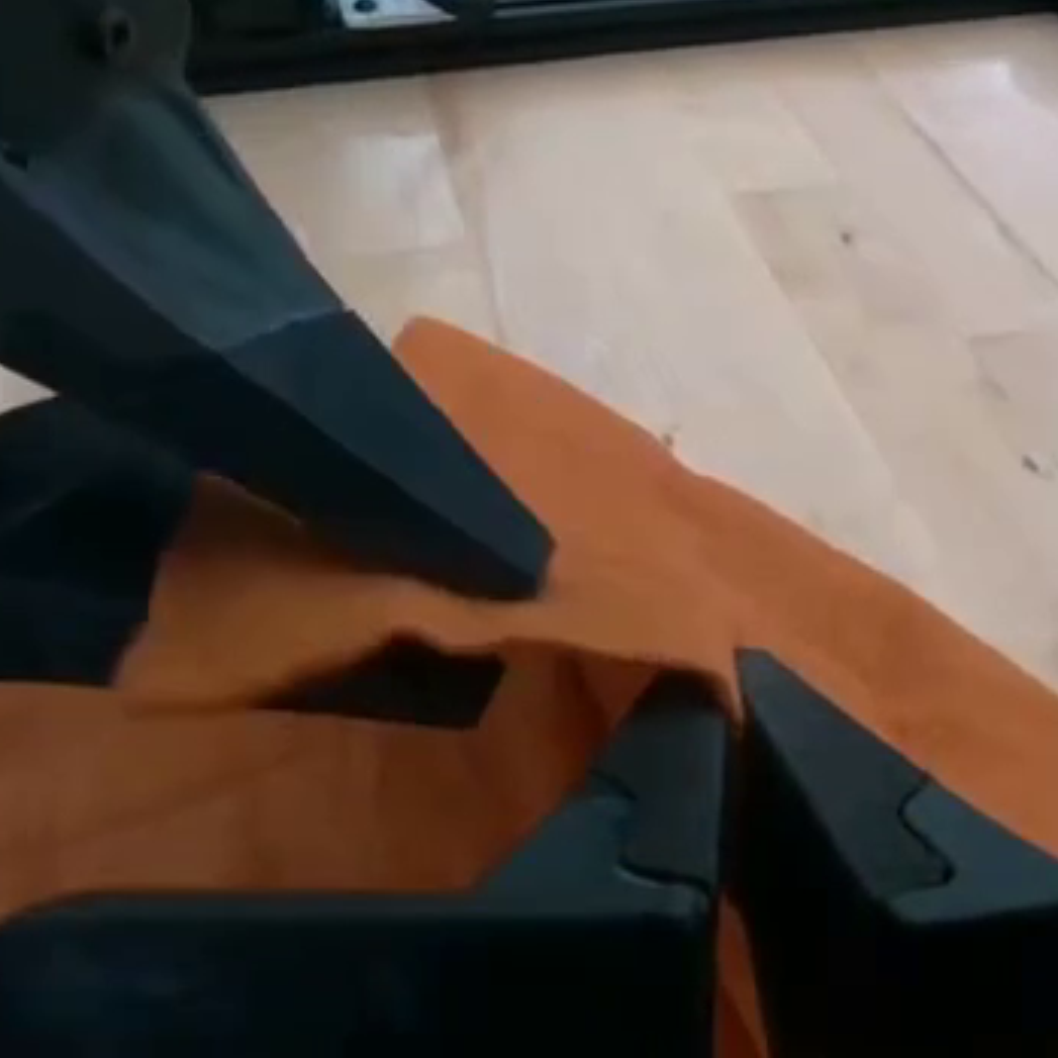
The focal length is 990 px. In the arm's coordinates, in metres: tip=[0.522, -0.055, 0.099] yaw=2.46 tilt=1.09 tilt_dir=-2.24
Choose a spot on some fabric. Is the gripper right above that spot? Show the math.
Fabric: pixel (92, 789)
Going straight down, the gripper lands at: (707, 975)
Gap right in the image ≈ -0.123 m
Gap up in the image ≈ 0.031 m
Image right, in the arm's axes = (cos(yaw), sin(yaw)) = (cos(2.46), sin(2.46)) = (-0.777, 0.630)
Image up, in the arm's axes = (-sin(yaw), cos(yaw)) = (-0.630, -0.777)
Move = gap right × image right + gap up × image up = -0.123 × (-0.777, 0.630) + 0.031 × (-0.630, -0.777) = (0.076, -0.102) m
Target = tip + move = (0.522, -0.055) + (0.076, -0.102) = (0.598, -0.157) m
Length of the move = √(0.076² + (-0.102)²) = 0.127 m
Lined up (within 0.02 m)? 0.127 ≥ 0.02, so no
